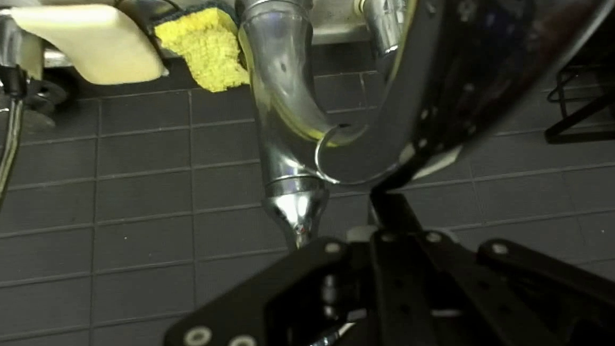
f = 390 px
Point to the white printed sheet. No white printed sheet in view, so I can't say.
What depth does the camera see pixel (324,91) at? About 17.4 in.
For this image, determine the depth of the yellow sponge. About 13.5 in.
